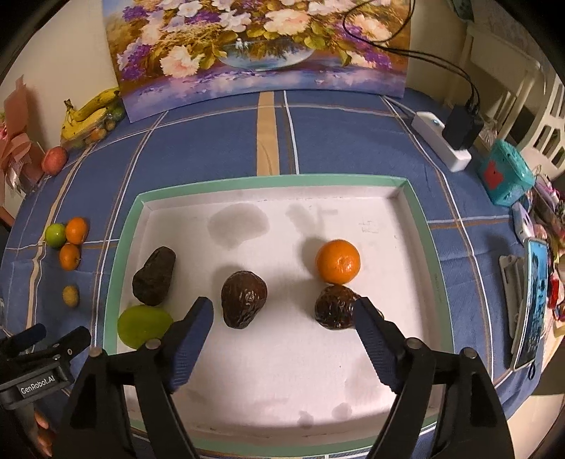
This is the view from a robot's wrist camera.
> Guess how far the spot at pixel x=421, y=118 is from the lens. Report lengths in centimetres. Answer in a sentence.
The estimated depth of the spot at pixel x=421, y=118 from the camera is 25.5 centimetres.
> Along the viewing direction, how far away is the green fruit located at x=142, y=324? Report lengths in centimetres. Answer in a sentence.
The green fruit located at x=142, y=324 sits 13.2 centimetres from the camera.
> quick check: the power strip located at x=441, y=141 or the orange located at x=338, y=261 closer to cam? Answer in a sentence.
Comparing the power strip located at x=441, y=141 with the orange located at x=338, y=261, the nearer to the camera is the orange.
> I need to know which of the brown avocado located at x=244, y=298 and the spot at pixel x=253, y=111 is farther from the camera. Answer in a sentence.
Comparing the brown avocado located at x=244, y=298 with the spot at pixel x=253, y=111, the object at greater depth is the spot at pixel x=253, y=111.
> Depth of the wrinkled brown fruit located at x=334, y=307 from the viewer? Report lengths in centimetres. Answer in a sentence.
The camera is separated from the wrinkled brown fruit located at x=334, y=307 by 14.0 centimetres.
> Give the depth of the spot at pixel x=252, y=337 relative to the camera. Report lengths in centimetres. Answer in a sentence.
Relative to the camera, the spot at pixel x=252, y=337 sits at a depth of 15.8 centimetres.
